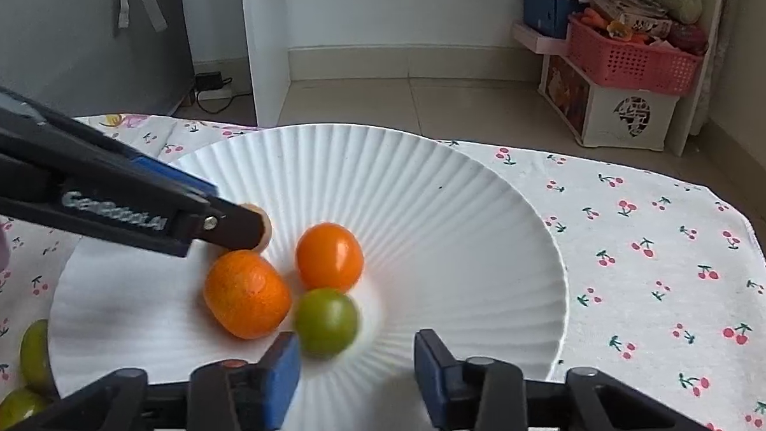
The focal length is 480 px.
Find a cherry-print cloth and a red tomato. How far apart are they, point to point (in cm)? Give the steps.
Cherry-print cloth: at (677, 307), depth: about 20.0 cm
Red tomato: at (330, 258), depth: about 20.2 cm
Offset across the image: about 17.7 cm
Depth offset = 20.2 - 20.0 = 0.2 cm
Straight-line distance = sqrt(offset across the image^2 + depth offset^2) = sqrt(17.7^2 + 0.2^2) = 17.7 cm
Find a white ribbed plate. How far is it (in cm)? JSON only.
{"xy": [461, 258], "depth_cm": 20.7}
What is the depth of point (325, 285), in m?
0.201
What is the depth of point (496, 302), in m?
0.180
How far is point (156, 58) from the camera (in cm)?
92.0
